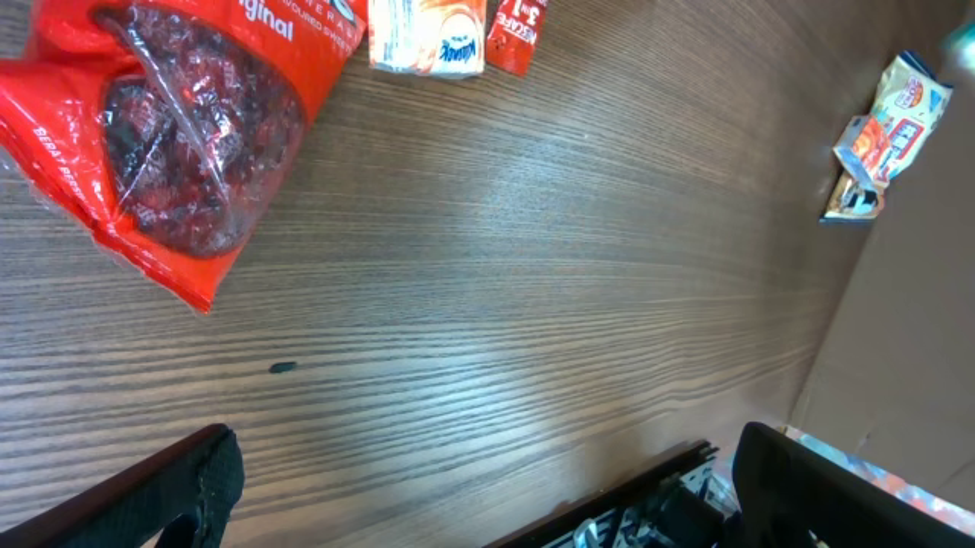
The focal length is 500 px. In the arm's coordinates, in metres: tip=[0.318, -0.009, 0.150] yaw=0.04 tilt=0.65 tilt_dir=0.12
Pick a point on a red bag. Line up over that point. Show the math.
Red bag: pixel (163, 92)
Going straight down, the gripper lands at: (258, 230)
Error right in the image: about -0.030 m
Error up in the image: about 0.061 m
Image right, in the arm's axes = (cos(yaw), sin(yaw)) = (cos(0.04), sin(0.04)) = (0.999, 0.040)
Image up, in the arm's axes = (-sin(yaw), cos(yaw)) = (-0.040, 0.999)
Move = error right * image right + error up * image up = -0.030 * (0.999, 0.040) + 0.061 * (-0.040, 0.999) = (-0.032, 0.060) m
Goal = tip + move = (0.318, -0.009) + (-0.032, 0.060) = (0.286, 0.051) m
Distance to move = sqrt((-0.032)^2 + 0.060^2) = 0.068 m
Lined up before the move (within 0.02 m)? 0.068 >= 0.02, so no
